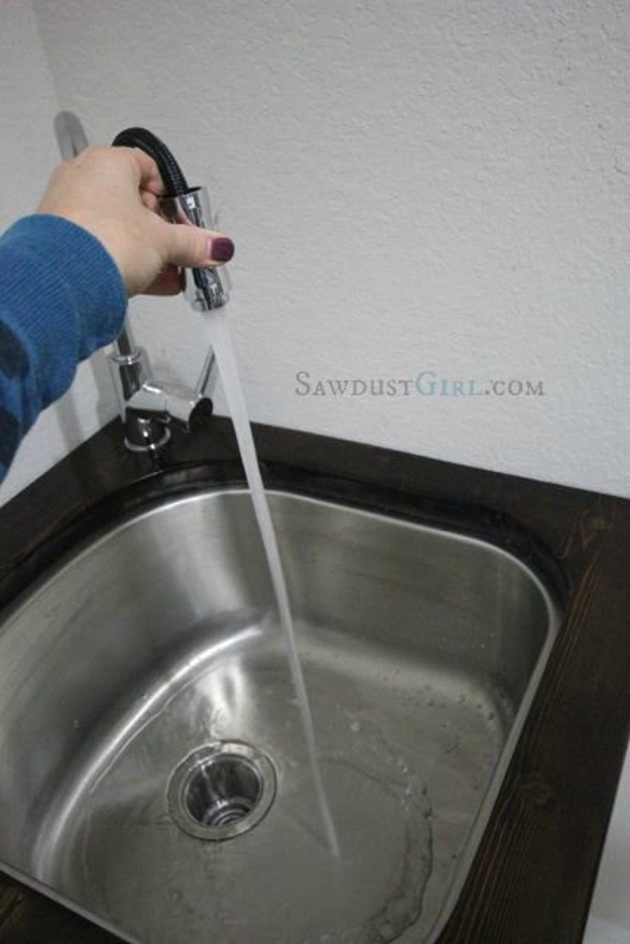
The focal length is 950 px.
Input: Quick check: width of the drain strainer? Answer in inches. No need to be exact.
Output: 4
